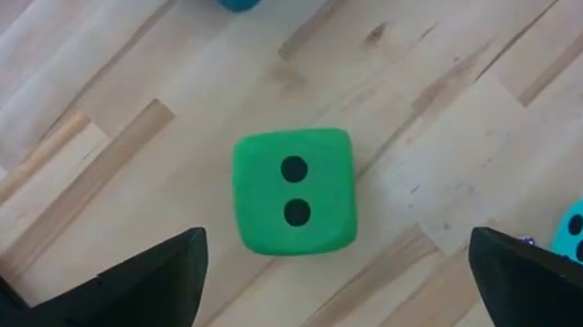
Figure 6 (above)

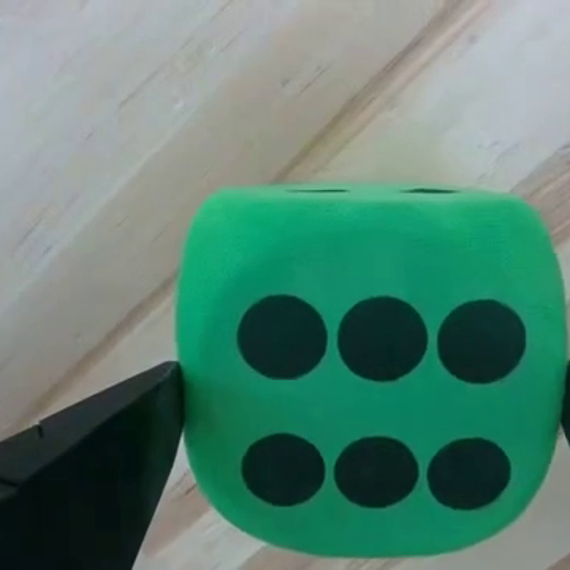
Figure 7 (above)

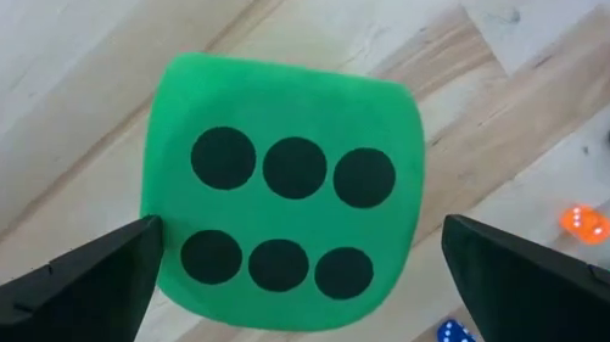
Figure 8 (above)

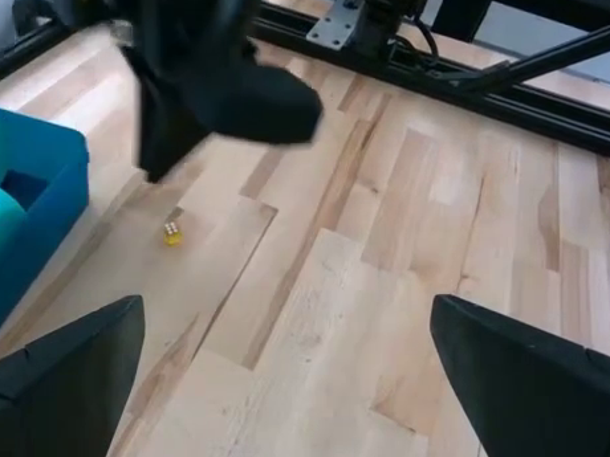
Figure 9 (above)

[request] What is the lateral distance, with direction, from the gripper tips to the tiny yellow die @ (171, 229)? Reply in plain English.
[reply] Roughly 8.1cm to the left.
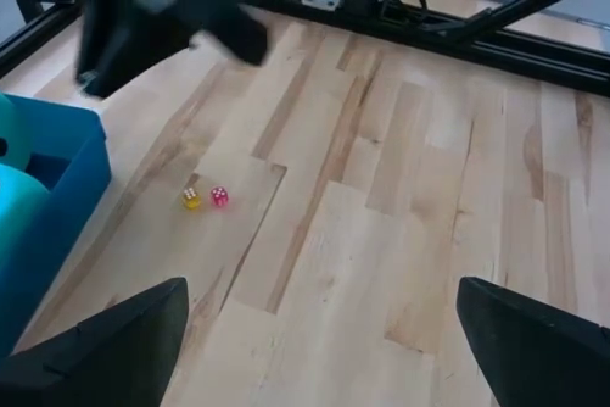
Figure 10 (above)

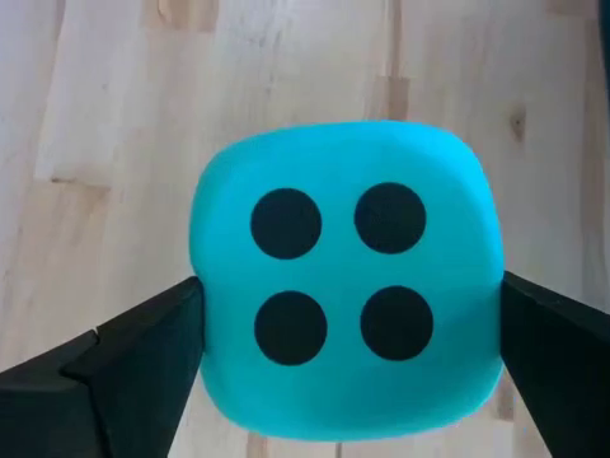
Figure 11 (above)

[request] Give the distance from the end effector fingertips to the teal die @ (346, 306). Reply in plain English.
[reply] approx 1.1cm
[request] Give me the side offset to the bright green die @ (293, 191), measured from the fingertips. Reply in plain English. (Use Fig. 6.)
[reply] Best guess: 1.8cm to the left.
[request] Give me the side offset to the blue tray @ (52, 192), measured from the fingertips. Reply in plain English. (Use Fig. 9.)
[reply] Close to 16.3cm to the left.
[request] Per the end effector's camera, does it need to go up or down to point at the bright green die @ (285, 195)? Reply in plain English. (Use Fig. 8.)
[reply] Shift up.
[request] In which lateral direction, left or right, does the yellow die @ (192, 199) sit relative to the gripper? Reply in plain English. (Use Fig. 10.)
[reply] I'm going with left.
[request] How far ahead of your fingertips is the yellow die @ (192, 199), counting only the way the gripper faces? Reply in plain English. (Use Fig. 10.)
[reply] Around 26.2cm to go.
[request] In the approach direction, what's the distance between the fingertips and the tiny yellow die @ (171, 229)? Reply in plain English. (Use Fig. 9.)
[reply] 26.1cm from the fingertips.
